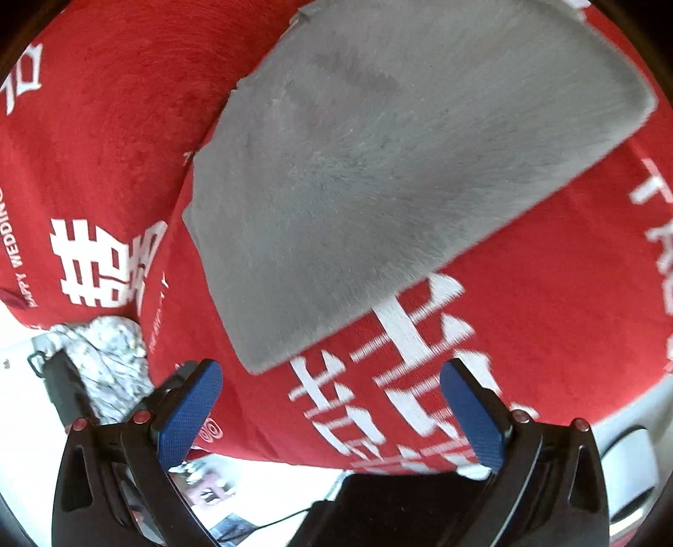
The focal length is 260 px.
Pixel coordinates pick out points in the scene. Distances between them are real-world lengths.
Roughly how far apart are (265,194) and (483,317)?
165mm

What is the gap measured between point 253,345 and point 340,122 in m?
0.177

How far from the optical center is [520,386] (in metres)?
0.106

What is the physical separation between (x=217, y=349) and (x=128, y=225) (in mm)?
261

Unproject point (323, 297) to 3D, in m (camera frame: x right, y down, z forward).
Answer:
(-0.004, 0.007, 0.155)

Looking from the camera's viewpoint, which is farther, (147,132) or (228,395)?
(228,395)

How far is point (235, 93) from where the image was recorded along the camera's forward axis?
205mm

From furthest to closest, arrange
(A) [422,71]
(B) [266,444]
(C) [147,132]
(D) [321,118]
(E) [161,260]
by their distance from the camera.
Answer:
(E) [161,260] > (B) [266,444] > (C) [147,132] > (D) [321,118] > (A) [422,71]

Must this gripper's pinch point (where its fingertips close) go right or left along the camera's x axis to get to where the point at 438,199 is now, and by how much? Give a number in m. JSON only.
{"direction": "right", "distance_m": 0.050}

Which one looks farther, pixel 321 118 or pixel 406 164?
pixel 321 118

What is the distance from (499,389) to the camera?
0.113 meters

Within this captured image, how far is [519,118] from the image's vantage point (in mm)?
77

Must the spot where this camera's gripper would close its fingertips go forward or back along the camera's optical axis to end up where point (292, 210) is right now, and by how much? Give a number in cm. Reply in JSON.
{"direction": "forward", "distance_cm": 3.7}

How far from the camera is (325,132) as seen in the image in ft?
0.477

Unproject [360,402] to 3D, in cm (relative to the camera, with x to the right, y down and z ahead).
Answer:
(2.2, 8.3, 17.1)

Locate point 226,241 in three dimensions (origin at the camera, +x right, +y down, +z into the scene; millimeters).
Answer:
(-91, -39, 215)

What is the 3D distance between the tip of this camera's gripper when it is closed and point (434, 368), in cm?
6.1

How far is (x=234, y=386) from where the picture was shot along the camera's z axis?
281 millimetres

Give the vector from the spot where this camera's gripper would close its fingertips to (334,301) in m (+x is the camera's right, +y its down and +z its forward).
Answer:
(0.002, -0.027, 0.023)

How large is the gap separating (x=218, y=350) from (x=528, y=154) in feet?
1.104

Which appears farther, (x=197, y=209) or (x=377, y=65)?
(x=197, y=209)

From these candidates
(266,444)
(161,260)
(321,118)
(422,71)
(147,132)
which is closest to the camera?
(422,71)

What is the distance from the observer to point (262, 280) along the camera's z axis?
188mm

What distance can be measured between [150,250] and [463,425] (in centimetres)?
54.6

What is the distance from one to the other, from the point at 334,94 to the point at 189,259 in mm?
270

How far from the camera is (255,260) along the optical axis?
0.191 meters

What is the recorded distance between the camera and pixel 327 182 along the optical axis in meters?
0.148
